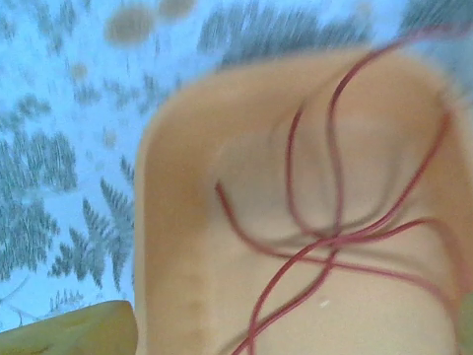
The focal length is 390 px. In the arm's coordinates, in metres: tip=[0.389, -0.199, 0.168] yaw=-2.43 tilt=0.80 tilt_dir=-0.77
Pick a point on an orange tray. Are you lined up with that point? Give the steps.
Orange tray: pixel (369, 345)
Spot straight below the gripper: (317, 313)
Gap right in the picture ~ 0.029 m
Gap up in the picture ~ -0.017 m
Picture right, in the arm's axes = (cos(yaw), sin(yaw)) = (cos(-2.43), sin(-2.43)) = (-0.757, -0.653)
Picture up, in the arm's axes = (-sin(yaw), cos(yaw)) = (0.653, -0.757)
Move = gap right * picture right + gap up * picture up = 0.029 * (-0.757, -0.653) + (-0.017) * (0.653, -0.757) = (-0.033, -0.006) m
Target = tip + move = (0.389, -0.199) + (-0.033, -0.006) = (0.356, -0.205) m
Distance to move = sqrt((-0.033)**2 + (-0.006)**2) = 0.034 m
Lined up (within 0.02 m)? 0.034 >= 0.02, so no
